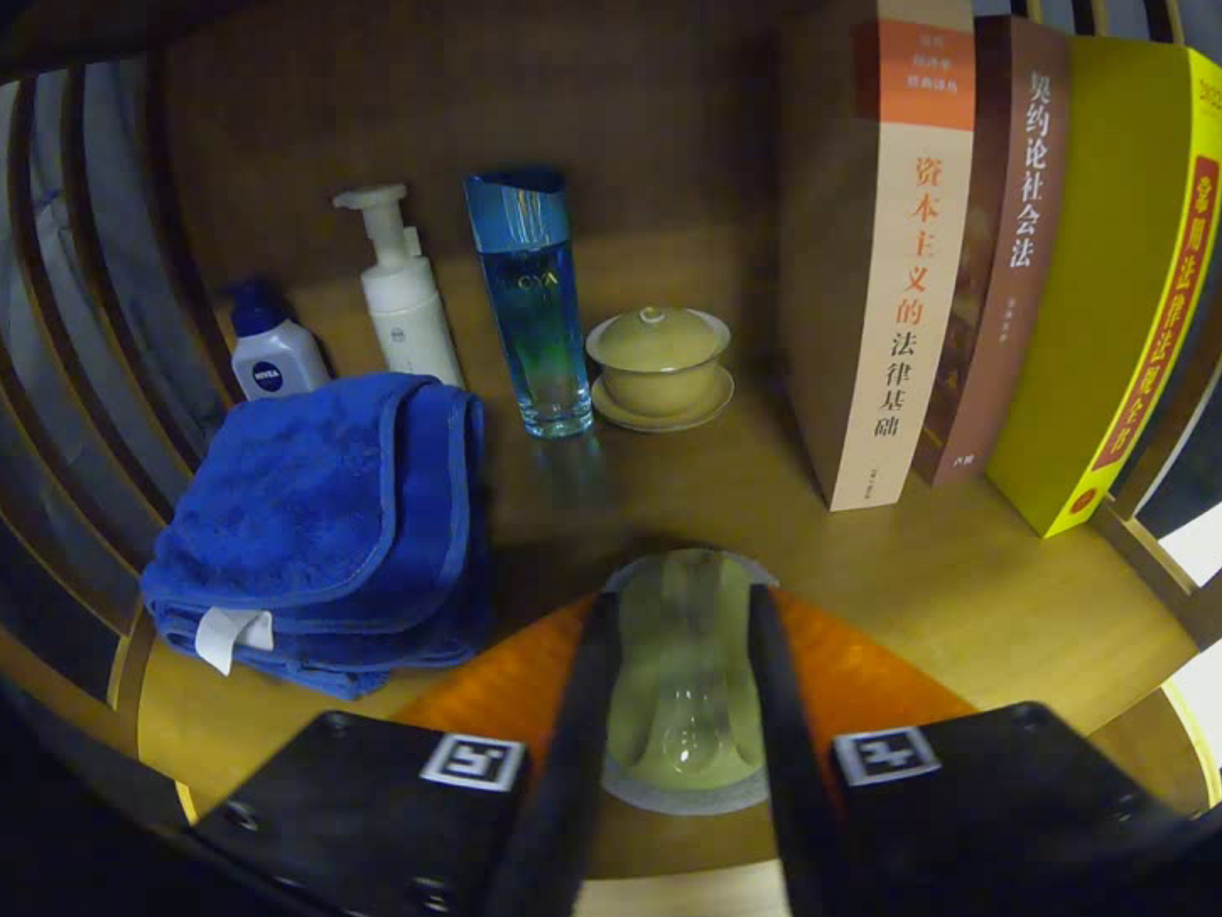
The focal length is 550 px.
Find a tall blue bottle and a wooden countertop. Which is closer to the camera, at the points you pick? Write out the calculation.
Tall blue bottle: pixel (527, 303), depth ≈ 28.5 cm
Wooden countertop: pixel (966, 581), depth ≈ 21.9 cm
Depths: 21.9 < 28.5
Answer: wooden countertop
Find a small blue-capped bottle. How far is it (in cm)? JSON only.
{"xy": [272, 353], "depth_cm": 28.1}
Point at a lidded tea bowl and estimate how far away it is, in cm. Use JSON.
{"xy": [660, 367], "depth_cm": 29.4}
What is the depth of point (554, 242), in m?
0.268
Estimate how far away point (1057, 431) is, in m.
0.220
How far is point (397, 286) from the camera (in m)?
0.282
